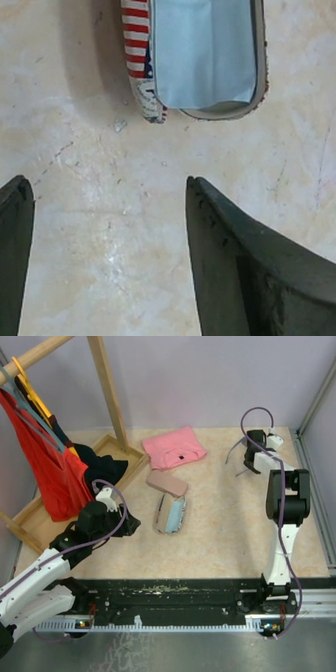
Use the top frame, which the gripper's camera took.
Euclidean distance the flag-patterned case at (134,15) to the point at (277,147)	162 mm
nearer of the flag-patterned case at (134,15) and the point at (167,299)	The flag-patterned case at (134,15)
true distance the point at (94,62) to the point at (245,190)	137 mm
